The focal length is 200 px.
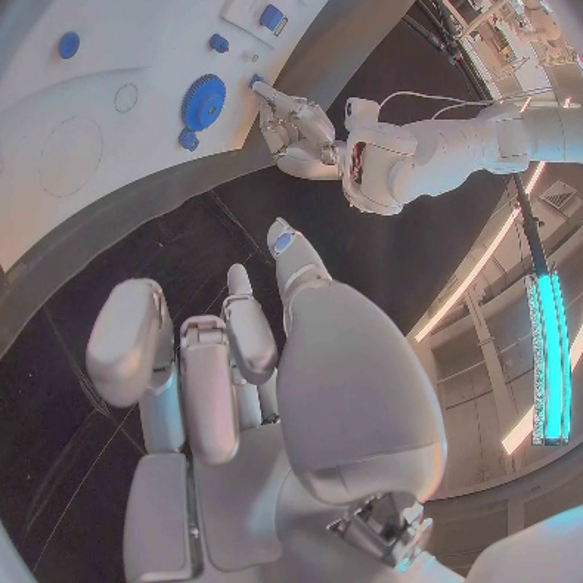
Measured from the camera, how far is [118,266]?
0.60 meters

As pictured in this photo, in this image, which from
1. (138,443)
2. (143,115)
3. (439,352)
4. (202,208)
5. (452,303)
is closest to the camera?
(143,115)

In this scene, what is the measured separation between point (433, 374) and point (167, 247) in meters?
3.13

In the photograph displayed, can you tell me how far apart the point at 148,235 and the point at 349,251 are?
0.94 metres

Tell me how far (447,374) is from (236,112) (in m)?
3.22

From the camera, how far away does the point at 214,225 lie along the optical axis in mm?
830

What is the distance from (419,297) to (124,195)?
133.2cm

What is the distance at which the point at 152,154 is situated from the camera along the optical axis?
183 millimetres

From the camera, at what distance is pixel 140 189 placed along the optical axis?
0.21 metres

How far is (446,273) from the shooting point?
3.296 feet

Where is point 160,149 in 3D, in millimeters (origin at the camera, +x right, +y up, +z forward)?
(-159, 139, 189)

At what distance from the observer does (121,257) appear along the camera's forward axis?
60.8cm

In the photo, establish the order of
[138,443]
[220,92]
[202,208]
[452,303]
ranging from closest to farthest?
[220,92] < [138,443] < [202,208] < [452,303]

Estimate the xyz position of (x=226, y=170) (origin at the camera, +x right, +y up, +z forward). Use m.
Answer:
(-0.137, 0.205, 0.381)

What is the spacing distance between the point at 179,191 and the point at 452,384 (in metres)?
3.28

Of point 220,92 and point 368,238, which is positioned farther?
point 368,238

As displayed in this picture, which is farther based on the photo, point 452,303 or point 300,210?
point 452,303

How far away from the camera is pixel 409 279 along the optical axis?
103.3 centimetres

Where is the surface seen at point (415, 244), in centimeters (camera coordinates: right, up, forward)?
(68.1, 21.5, 96.2)

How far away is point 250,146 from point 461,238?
1.24 metres

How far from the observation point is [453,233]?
923 mm

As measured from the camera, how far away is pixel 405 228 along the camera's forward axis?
37.00 inches

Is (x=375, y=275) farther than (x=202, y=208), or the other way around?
(x=375, y=275)
